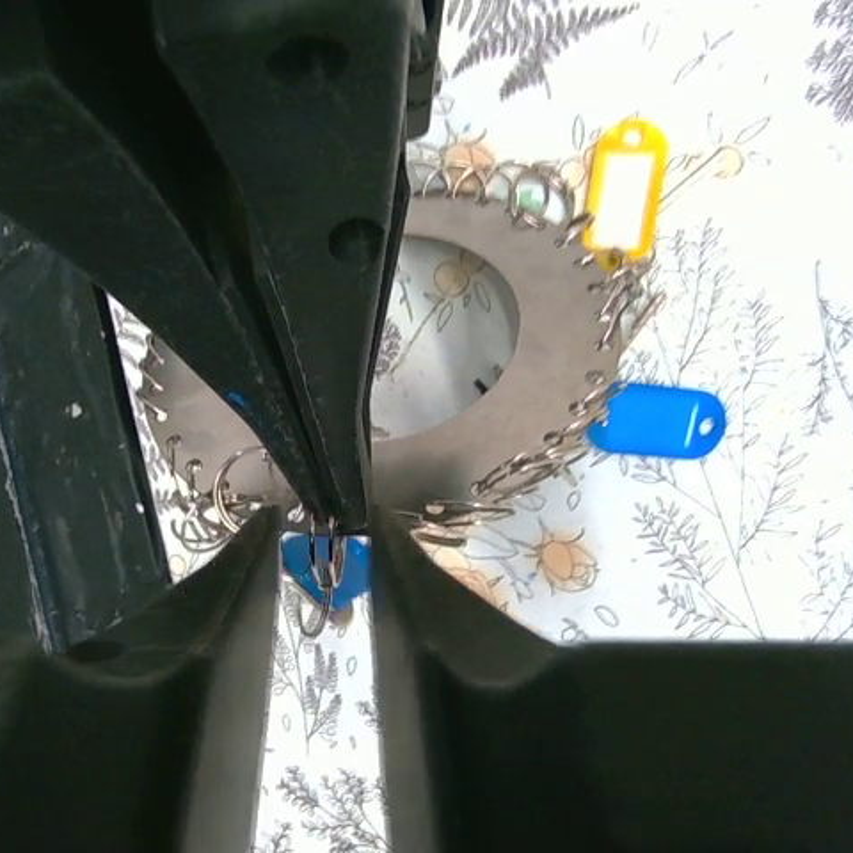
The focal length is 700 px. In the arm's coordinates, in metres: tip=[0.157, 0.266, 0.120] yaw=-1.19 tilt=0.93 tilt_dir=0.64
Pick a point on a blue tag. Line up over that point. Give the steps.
Blue tag: at (295, 550)
Where the gripper would land: (324, 523)
Offset right in the image ≈ -0.011 m
Offset up in the image ≈ -0.008 m
Image right, in the arm's axes = (cos(yaw), sin(yaw)) = (cos(-1.19), sin(-1.19)) = (0.372, -0.928)
Image up, in the arm's axes = (-sin(yaw), cos(yaw)) = (0.928, 0.372)
Move = offset right * image right + offset up * image up = -0.011 * (0.372, -0.928) + (-0.008) * (0.928, 0.372) = (-0.012, 0.007) m
New position = tip + move = (0.157, 0.266) + (-0.012, 0.007) = (0.145, 0.273) m
Length of the move = sqrt((-0.012)^2 + 0.007^2) = 0.014 m
Lined up before the move (within 0.02 m)? 0.014 < 0.02, so yes
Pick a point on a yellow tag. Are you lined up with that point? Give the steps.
Yellow tag: at (631, 155)
Where the gripper would land: (324, 523)
Offset right in the image ≈ 0.069 m
Offset up in the image ≈ 0.109 m
Image right, in the arm's axes = (cos(yaw), sin(yaw)) = (cos(-1.19), sin(-1.19)) = (0.372, -0.928)
Image up, in the arm's axes = (-sin(yaw), cos(yaw)) = (0.928, 0.372)
Move = offset right * image right + offset up * image up = 0.069 * (0.372, -0.928) + 0.109 * (0.928, 0.372) = (0.127, -0.023) m
New position = tip + move = (0.157, 0.266) + (0.127, -0.023) = (0.284, 0.243) m
Length of the move = sqrt(0.127^2 + (-0.023)^2) = 0.129 m
Lined up (within 0.02 m)? 0.129 >= 0.02, so no
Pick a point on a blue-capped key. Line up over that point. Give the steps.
Blue-capped key: at (654, 418)
Where the gripper would land: (324, 523)
Offset right in the image ≈ 0.074 m
Offset up in the image ≈ 0.024 m
Image right, in the arm's axes = (cos(yaw), sin(yaw)) = (cos(-1.19), sin(-1.19)) = (0.372, -0.928)
Image up, in the arm's axes = (-sin(yaw), cos(yaw)) = (0.928, 0.372)
Move = offset right * image right + offset up * image up = 0.074 * (0.372, -0.928) + 0.024 * (0.928, 0.372) = (0.050, -0.060) m
New position = tip + move = (0.157, 0.266) + (0.050, -0.060) = (0.207, 0.206) m
Length of the move = sqrt(0.050^2 + (-0.060)^2) = 0.078 m
Lined up before the move (within 0.02 m)? 0.078 >= 0.02, so no
